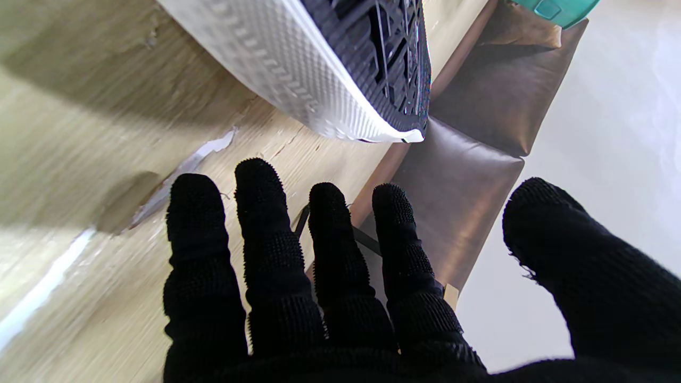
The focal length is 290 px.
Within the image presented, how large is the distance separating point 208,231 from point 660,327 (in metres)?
0.10

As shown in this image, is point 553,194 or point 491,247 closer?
point 553,194

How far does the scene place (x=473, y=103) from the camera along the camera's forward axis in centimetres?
53.5

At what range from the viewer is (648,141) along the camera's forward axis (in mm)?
485

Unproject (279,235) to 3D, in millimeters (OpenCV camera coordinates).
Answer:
(-22, 15, 93)

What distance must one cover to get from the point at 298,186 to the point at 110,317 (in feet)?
0.49

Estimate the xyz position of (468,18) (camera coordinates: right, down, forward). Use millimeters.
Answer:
(215, -302, 513)

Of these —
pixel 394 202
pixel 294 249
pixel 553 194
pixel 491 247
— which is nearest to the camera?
pixel 553 194

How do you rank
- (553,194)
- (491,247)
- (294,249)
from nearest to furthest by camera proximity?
1. (553,194)
2. (294,249)
3. (491,247)

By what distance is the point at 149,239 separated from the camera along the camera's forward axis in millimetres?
126

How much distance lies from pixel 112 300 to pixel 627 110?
28.72 inches

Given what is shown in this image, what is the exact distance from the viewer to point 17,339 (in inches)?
3.72

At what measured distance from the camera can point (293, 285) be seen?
0.285ft

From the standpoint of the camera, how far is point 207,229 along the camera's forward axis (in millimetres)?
87

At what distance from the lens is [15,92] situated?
0.208 ft

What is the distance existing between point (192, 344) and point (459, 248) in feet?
1.46

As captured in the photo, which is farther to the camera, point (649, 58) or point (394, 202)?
point (649, 58)

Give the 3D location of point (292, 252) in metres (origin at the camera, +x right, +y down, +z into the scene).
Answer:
(-0.017, 0.020, 0.092)

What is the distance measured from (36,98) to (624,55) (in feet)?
2.59

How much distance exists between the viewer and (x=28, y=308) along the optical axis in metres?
0.09

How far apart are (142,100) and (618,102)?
0.70m

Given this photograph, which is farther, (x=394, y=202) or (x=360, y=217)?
(x=360, y=217)

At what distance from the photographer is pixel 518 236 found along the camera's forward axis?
73 mm
